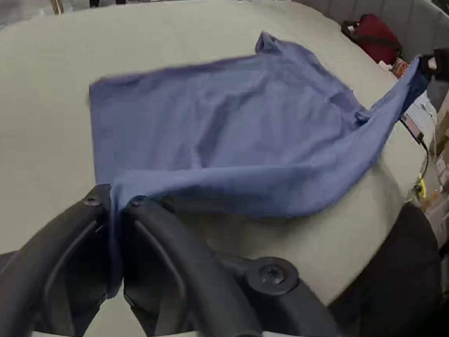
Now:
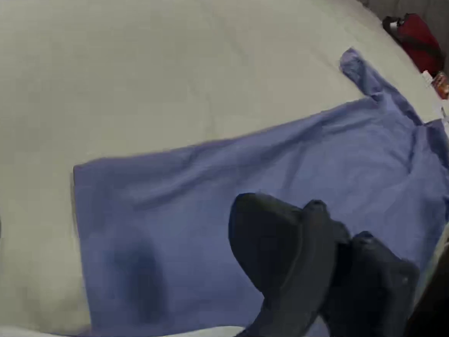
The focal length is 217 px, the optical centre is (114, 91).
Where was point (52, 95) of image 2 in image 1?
[63, 94]
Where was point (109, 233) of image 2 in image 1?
[101, 157]
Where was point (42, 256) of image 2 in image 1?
[62, 174]
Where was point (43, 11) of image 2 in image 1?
[49, 40]
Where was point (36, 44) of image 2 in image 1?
[47, 64]
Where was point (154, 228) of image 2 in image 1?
[126, 153]
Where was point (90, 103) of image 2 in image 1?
[88, 97]
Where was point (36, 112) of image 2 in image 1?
[54, 104]
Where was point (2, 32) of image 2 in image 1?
[18, 56]
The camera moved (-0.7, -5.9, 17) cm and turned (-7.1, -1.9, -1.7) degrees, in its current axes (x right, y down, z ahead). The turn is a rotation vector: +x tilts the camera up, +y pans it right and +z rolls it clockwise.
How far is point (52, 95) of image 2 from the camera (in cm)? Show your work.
Match in image 1: (63, 94)
Lens distortion: small
Without the rotation = (63, 94) rotated by (7.1, 1.9, 1.7) degrees = (71, 66)
Shift in y = 66 - 95 = -29 px
Pixels from centre = 66 - 91 = -25 px
Depth = (focal length * move down - pixels from centre * move ahead) / shift = (217 * (-5.9) - (-25) * 17) / (-29) = (-1280.3 - (-425)) / (-29) = -855.3 / (-29) = 29.5 cm
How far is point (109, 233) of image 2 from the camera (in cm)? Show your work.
Match in image 1: (101, 157)
Lens distortion: too large to triangulate
Depth: about 15.8 cm
